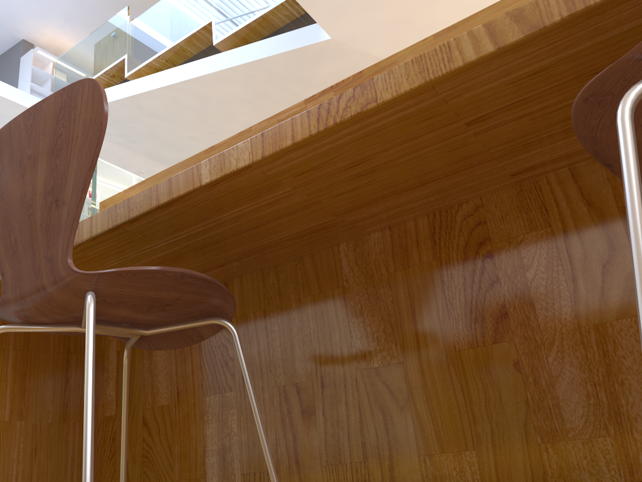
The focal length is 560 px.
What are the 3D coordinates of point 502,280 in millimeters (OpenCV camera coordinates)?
(356, 78, 1092)

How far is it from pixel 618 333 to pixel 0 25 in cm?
1072

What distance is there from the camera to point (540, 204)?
1085 mm

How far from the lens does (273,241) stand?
1265mm

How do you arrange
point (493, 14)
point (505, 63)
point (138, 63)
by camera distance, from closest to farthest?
point (505, 63), point (493, 14), point (138, 63)

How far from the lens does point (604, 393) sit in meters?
0.95

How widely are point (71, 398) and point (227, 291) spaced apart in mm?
938

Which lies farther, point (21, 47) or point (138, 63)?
point (21, 47)

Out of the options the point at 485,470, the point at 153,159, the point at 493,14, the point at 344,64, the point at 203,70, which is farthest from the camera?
the point at 153,159

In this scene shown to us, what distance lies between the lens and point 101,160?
2095 mm

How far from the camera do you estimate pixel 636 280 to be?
0.39 metres

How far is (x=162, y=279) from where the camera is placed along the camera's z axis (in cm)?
85

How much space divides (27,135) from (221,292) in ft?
1.32

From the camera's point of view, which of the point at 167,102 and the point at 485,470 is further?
the point at 167,102

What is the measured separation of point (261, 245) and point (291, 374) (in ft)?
1.03

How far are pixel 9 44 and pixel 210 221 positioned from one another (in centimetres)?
1052

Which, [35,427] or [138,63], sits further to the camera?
[138,63]

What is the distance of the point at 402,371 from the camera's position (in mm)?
1165

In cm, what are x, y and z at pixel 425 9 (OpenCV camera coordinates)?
(89, -197, 472)

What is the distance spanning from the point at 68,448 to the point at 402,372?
1.02 metres

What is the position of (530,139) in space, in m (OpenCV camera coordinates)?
(0.36, -0.17, 0.95)

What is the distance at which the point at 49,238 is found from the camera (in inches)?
33.6

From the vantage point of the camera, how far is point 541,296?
104 cm
